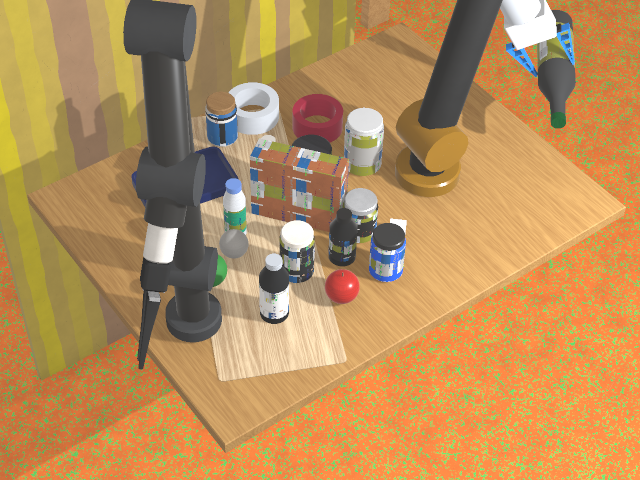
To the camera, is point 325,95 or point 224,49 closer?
point 325,95

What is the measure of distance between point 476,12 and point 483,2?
2.4 cm

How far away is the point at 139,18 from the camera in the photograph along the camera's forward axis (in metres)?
1.71

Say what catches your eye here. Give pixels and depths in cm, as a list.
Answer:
- ball (233, 243): 236.9 cm

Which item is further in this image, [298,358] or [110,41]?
[110,41]

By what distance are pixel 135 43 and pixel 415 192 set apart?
0.94 m

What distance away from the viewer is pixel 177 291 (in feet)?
7.25

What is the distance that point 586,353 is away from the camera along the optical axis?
3350 mm

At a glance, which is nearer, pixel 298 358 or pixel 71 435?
pixel 298 358

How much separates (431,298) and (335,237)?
0.711 feet

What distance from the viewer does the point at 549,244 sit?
2.45 meters

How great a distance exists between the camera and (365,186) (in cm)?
255.0

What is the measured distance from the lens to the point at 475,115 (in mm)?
2700

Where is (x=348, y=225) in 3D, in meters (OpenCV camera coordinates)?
(0.054, -0.027, 2.336)

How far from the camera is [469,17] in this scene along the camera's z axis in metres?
2.27

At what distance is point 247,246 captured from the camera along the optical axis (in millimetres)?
2390

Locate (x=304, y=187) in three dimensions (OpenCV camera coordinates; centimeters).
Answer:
(-3.0, -10.1, 238.7)

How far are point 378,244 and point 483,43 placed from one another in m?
0.42
